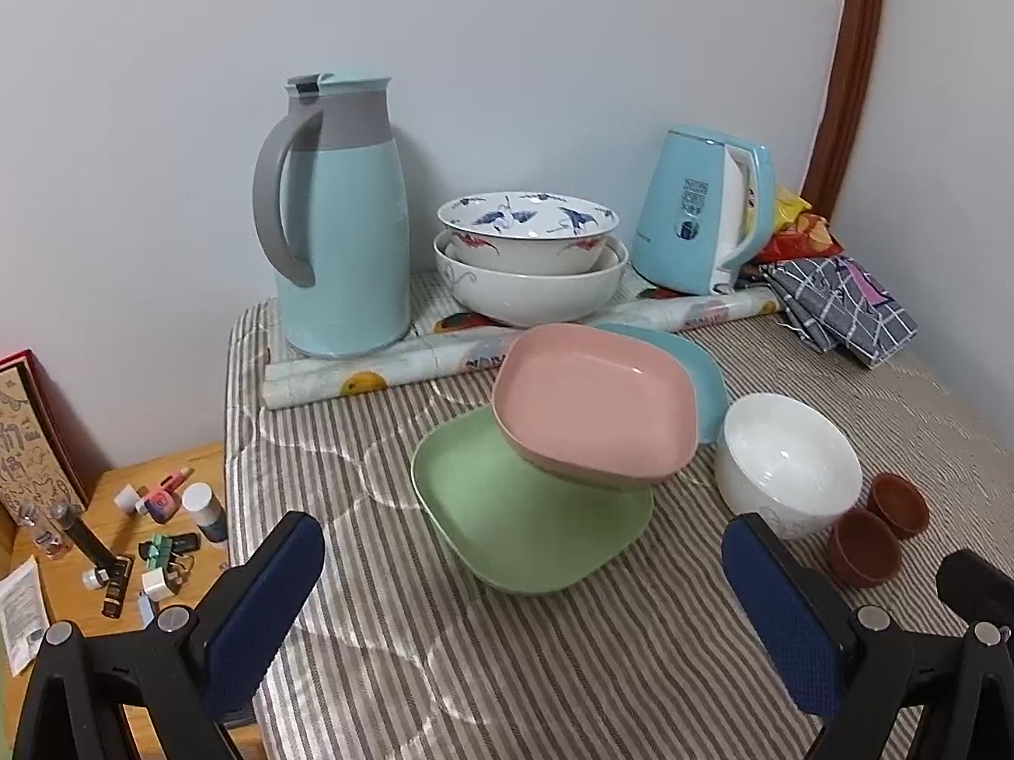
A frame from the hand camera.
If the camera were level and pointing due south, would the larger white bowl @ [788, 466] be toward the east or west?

west

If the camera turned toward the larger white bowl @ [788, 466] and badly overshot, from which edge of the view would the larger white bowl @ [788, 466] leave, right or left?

left

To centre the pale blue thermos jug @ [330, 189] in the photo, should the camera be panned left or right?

left

